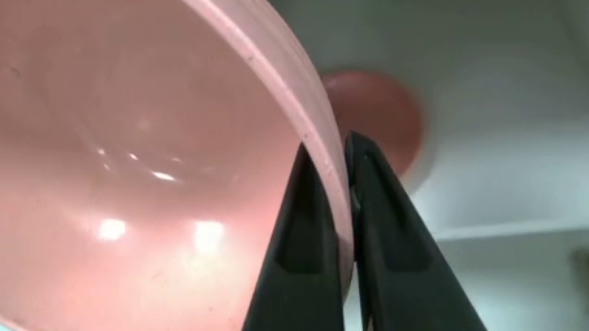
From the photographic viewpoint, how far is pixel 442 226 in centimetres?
29.8

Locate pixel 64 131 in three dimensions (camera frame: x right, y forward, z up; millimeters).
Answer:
(-75, 142, 11)

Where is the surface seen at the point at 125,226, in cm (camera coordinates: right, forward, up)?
(-5.8, 15.1, -2.1)

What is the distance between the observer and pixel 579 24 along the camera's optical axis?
1.117 ft

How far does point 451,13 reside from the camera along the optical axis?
40.6 cm

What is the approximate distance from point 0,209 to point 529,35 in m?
0.385

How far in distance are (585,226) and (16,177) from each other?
30.0cm

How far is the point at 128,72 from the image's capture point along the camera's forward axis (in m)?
0.133

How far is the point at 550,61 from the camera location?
33.2 cm

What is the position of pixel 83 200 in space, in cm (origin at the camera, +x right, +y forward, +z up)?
(-7.1, 14.8, -1.2)

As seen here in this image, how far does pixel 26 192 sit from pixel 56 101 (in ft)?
0.102

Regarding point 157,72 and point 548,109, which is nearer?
point 157,72

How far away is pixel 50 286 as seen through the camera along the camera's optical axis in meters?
0.139

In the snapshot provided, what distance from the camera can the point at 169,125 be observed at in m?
0.143

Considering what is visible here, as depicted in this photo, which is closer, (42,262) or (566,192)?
(42,262)

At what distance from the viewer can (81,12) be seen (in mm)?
119

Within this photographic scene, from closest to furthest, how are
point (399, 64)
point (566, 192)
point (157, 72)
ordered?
1. point (157, 72)
2. point (566, 192)
3. point (399, 64)

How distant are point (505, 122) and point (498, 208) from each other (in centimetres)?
7.3

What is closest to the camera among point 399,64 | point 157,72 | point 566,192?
point 157,72

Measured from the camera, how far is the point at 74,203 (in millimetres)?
147

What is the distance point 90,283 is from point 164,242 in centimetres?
2.6

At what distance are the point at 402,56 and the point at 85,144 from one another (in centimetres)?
32.3

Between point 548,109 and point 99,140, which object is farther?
point 548,109
